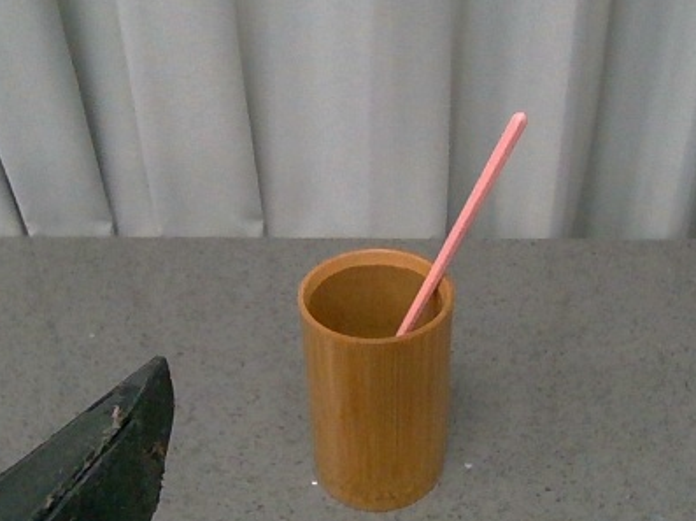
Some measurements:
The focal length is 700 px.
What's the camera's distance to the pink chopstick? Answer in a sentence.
The depth is 35.8 cm.

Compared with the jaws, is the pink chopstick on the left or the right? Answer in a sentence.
That's right.

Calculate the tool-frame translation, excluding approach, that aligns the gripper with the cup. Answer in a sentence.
You'd go 1.4 cm to the left and 17.5 cm down.

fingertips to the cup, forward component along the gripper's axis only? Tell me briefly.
18.6 cm from the fingertips.

